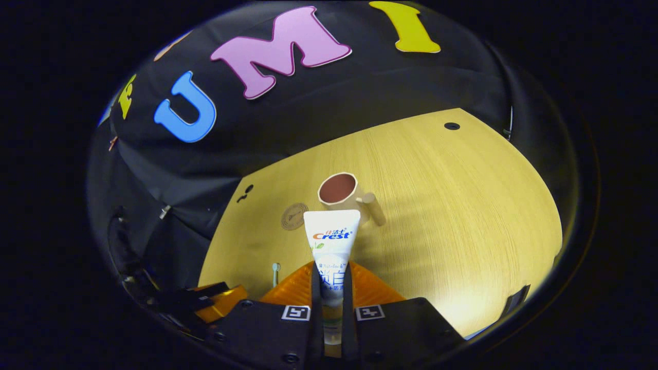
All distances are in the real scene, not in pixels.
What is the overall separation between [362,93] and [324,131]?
211 mm

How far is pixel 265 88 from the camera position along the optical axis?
0.387 m

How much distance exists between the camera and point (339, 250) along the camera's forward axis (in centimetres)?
12.7

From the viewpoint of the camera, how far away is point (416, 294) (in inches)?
7.03

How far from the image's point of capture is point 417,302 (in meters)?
0.059

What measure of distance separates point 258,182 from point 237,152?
0.179 metres

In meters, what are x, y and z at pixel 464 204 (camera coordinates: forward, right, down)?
(0.235, 0.256, 0.033)

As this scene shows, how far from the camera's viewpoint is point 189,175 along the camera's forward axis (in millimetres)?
652

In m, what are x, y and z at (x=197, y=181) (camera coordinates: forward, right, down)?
(0.693, -0.718, -0.048)

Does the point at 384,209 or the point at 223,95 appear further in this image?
the point at 223,95

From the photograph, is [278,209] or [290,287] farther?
[278,209]

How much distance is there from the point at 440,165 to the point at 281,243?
1.464 ft

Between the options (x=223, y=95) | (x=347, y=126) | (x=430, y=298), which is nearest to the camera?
(x=430, y=298)

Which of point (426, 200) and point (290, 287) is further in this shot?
point (426, 200)

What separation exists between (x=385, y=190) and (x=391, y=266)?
19.0 centimetres

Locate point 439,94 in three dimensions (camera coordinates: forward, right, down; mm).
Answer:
(401, 398, -389)

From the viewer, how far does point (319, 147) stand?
2.098ft

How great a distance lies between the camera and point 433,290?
0.170m

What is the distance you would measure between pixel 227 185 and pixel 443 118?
41.58 inches

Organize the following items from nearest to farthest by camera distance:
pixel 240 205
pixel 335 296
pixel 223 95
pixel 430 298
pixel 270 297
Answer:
pixel 270 297, pixel 335 296, pixel 430 298, pixel 223 95, pixel 240 205

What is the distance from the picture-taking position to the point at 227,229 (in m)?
0.570

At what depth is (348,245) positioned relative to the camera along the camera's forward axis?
12.9 cm

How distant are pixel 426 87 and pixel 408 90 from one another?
0.247 feet
